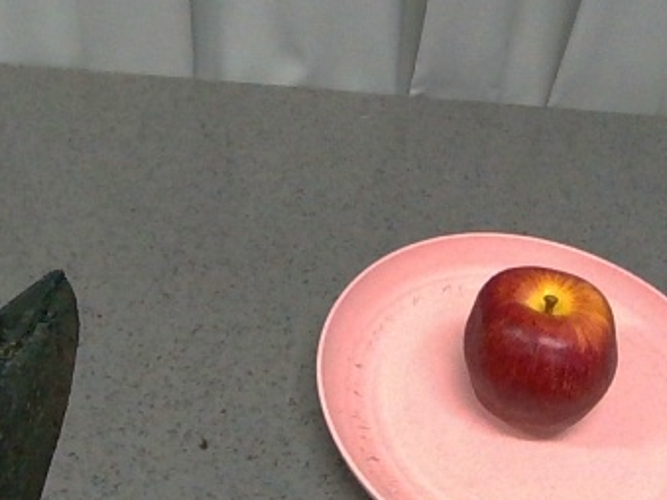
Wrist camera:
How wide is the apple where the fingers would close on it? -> Roughly 7.3 cm.
